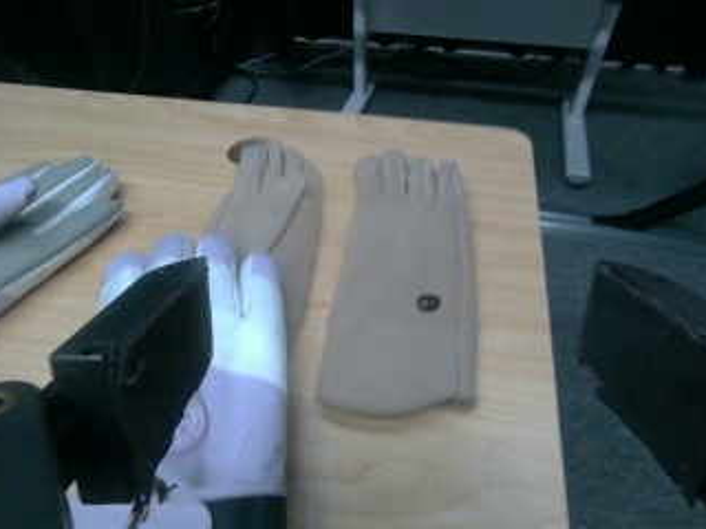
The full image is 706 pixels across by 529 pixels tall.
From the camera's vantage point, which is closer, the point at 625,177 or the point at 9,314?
the point at 9,314

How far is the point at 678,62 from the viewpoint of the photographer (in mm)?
2006

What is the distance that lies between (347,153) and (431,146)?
7.9cm

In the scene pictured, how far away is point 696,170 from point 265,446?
5.774 ft

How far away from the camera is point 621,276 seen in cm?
8.4

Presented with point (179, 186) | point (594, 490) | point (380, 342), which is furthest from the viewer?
point (594, 490)

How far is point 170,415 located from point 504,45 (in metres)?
2.289

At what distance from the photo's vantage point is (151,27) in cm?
151.9

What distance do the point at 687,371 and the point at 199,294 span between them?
7.7 centimetres

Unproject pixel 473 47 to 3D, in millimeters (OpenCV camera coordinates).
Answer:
(527, -952, 2096)

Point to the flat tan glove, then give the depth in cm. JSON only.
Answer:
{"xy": [411, 298], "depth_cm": 30.2}

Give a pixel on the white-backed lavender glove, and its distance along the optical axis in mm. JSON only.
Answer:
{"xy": [234, 364], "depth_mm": 237}

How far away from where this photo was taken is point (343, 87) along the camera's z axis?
1.886 m

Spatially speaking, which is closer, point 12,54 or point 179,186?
point 179,186

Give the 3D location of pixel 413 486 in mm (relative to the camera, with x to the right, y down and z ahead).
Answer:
(29, 107, 232)

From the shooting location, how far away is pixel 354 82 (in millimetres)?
1915

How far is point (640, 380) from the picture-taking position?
0.078m

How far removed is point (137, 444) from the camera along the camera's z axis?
66 millimetres

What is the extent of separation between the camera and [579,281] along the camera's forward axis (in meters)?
1.165
